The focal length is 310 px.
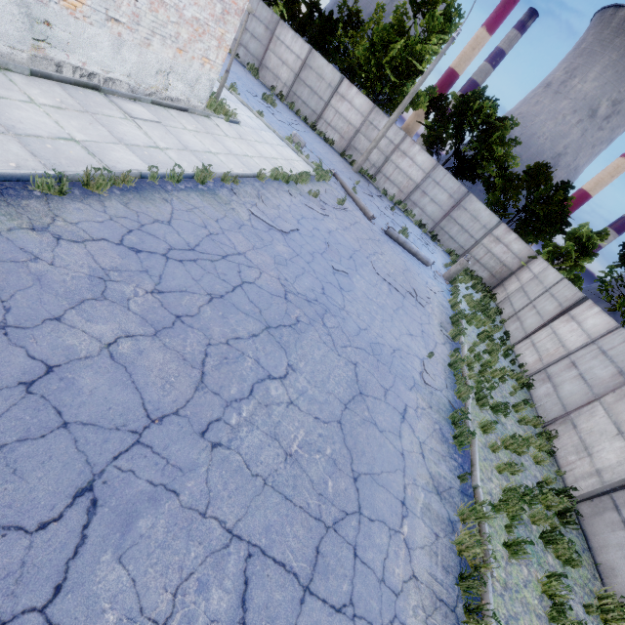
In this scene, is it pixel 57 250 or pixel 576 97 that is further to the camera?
pixel 576 97

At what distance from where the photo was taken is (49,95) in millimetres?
6207

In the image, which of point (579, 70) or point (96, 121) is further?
point (579, 70)

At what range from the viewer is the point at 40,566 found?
2.31m

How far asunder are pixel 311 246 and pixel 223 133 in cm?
558

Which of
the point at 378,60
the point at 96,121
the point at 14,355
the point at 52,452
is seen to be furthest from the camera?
the point at 378,60

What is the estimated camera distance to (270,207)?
906 cm

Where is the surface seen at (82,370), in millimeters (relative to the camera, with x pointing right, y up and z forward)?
(-2455, -620, 3336)

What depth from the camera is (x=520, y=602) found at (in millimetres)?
4918

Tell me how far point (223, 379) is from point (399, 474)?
3309 mm

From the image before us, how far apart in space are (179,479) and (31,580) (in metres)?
1.18

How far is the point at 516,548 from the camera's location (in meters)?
5.41

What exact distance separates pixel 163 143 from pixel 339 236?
5883 millimetres

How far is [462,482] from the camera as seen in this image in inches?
233

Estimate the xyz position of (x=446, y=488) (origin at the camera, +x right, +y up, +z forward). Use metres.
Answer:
(2.42, -3.18, 5.63)

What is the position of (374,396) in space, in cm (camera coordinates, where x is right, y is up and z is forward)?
(122, -166, 613)

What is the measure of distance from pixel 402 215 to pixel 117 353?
21039 millimetres

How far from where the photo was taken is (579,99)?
65438 millimetres

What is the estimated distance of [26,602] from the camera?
2.17 metres

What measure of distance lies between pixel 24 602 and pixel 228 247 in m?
5.46

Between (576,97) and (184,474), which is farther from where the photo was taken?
(576,97)

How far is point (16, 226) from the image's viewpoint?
3.96 m

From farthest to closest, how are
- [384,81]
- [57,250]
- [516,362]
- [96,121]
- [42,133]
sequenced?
1. [384,81]
2. [516,362]
3. [96,121]
4. [42,133]
5. [57,250]
